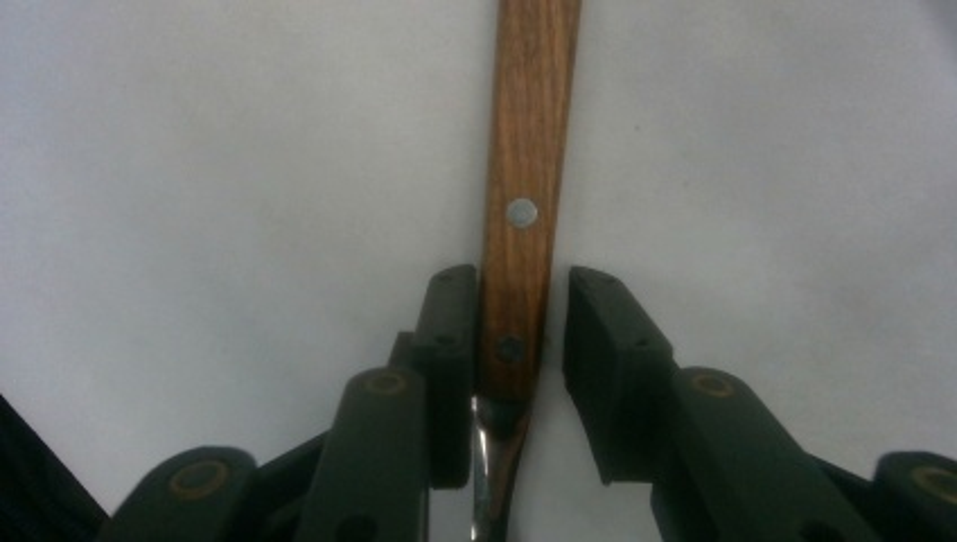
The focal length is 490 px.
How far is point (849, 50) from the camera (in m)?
0.101
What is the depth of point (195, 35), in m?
0.106
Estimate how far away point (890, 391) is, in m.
0.107
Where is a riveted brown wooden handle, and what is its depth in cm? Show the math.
Position in the image: (527, 62)
Edge pixels: (488, 195), (555, 201)
Size in pixels = sqrt((555 - 488)**2 + (201 - 195)**2) = 67 px
Physical size ~ 1.3 cm
Depth = focal length * physical size / size in pixels = 490 * 1.3 / 67 = 9.5 cm
